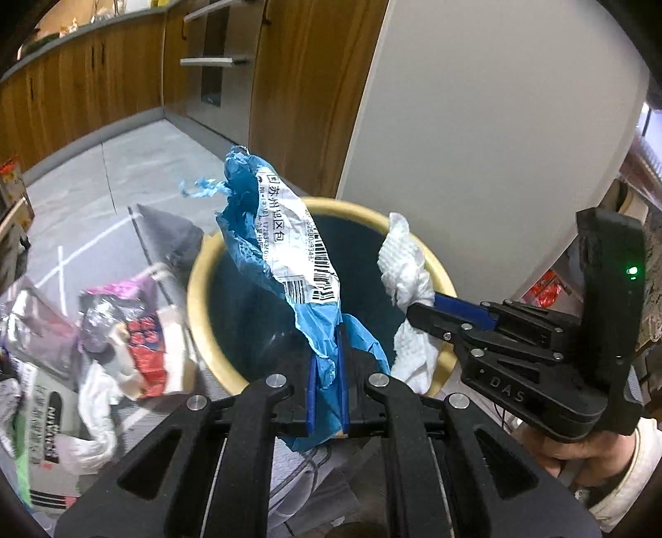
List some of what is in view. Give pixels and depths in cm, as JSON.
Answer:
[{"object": "crumpled blue mailer bag", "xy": [286, 248], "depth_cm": 12.0}, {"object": "red packet", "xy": [145, 352], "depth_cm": 15.9}, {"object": "grey checked cloth", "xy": [137, 414], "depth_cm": 13.9}, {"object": "tissue", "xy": [406, 272], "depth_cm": 17.0}]

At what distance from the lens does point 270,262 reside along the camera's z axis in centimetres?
11.7

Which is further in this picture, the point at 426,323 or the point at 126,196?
the point at 126,196

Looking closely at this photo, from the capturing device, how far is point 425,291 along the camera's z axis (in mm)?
171

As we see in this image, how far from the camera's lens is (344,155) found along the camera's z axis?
472 millimetres

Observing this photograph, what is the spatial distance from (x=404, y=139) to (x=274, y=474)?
0.36 metres

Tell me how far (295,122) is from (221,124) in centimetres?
40.5

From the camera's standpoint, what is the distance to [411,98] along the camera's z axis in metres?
0.23

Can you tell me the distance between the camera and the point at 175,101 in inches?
36.27

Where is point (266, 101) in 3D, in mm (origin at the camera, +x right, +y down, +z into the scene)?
(-157, -434, 531)

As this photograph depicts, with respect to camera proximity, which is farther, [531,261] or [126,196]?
[126,196]

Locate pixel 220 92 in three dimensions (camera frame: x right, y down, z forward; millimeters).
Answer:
(-358, -597, 637)

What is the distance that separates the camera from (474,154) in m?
0.22

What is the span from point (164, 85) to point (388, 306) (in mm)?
1647

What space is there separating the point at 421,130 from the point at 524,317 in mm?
228

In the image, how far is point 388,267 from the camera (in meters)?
0.19

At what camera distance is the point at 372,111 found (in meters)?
0.28

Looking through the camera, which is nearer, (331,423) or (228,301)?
(331,423)
